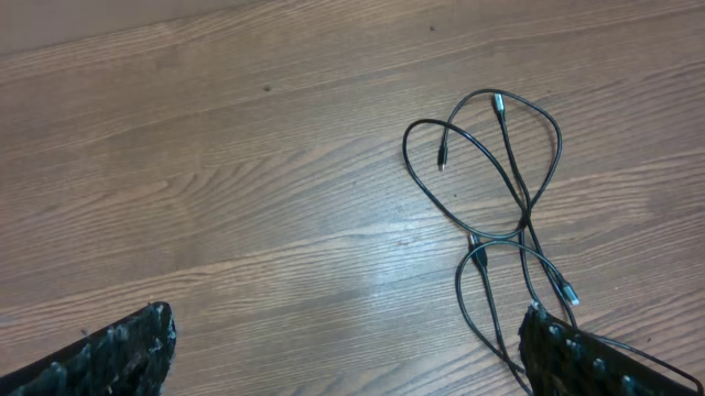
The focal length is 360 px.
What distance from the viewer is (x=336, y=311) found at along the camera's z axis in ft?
1.401

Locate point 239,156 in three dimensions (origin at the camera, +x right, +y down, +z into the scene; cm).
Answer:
(-15.3, -5.6, 48.1)

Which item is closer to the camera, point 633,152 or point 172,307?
point 172,307

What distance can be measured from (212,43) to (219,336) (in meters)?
0.411

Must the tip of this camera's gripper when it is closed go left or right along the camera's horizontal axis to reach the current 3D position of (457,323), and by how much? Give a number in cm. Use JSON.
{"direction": "right", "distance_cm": 12.3}

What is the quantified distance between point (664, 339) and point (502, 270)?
0.196 metres

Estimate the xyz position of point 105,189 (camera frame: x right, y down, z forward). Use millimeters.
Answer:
(-332, -12, 474)

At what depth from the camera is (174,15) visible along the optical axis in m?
0.542

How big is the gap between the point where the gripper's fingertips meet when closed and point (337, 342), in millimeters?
350

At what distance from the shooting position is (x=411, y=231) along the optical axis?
45.0 centimetres

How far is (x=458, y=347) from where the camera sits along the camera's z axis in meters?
0.414

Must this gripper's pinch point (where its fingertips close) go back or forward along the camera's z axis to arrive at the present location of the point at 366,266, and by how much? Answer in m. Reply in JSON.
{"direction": "forward", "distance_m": 0.344}

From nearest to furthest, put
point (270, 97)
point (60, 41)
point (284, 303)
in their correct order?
point (284, 303) < point (270, 97) < point (60, 41)

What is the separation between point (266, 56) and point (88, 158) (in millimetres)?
283

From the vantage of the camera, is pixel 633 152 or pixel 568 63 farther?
pixel 568 63

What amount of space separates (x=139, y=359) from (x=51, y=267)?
50.2 cm

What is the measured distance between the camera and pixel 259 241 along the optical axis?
45.1 centimetres

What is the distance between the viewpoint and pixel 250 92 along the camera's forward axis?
50.5 cm

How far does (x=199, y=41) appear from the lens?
53.0 centimetres

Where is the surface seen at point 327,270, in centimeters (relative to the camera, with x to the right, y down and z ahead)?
(-3.2, 8.8, 44.0)

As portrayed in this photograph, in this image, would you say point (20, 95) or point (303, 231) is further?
point (20, 95)

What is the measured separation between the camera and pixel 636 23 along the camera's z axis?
52.0 centimetres

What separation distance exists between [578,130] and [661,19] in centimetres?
23.0

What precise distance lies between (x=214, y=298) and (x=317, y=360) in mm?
145

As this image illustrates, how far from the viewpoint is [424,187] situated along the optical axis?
0.461 metres

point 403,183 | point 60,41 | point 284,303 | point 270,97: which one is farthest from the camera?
point 60,41

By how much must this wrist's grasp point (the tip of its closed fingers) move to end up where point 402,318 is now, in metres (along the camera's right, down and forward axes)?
(0.059, 0.108, 0.328)
